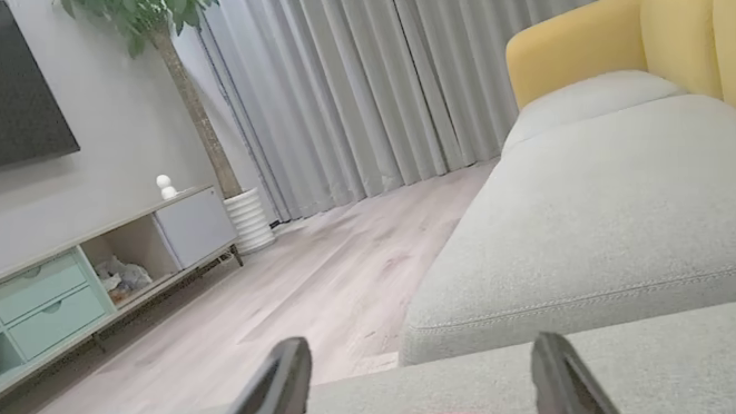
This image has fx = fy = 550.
Q: What distance separates the surface at (x=239, y=11) from the camera (feet)? A rough figure will do.
A: 13 feet
Q: What's the length of the vector from the surface at (x=239, y=11) to the surface at (x=421, y=257) (feet)? A rough figure will do.
A: 9 feet
Q: How far away does the surface at (x=421, y=257) sit from the point where this was shot (feet)? A rough figure will do.
A: 7 feet
Q: Find the depth of the surface at (x=552, y=40). Give it in feet. A rough figure will do.
A: 9 feet
Q: Which is the far one, the surface at (x=508, y=250) or the surface at (x=383, y=194)?
A: the surface at (x=383, y=194)
